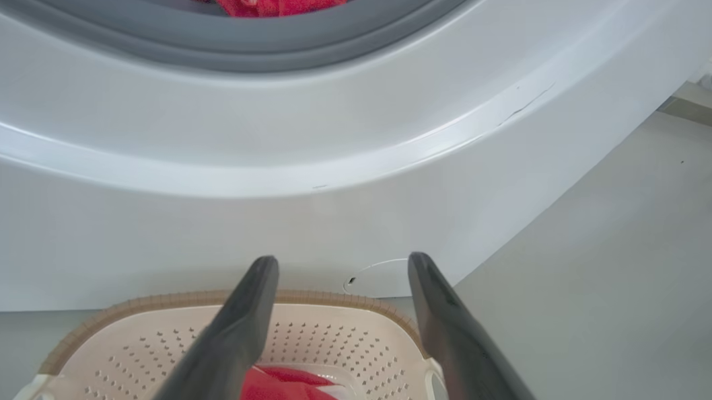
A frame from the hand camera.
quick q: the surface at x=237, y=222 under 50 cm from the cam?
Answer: yes
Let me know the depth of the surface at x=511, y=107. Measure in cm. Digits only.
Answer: 21.1
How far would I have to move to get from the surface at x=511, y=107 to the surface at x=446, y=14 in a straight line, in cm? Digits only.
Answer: 7.2
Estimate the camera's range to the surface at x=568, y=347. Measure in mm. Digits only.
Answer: 483
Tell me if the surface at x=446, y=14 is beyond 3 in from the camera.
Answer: yes
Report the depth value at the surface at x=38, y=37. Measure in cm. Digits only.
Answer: 14.8
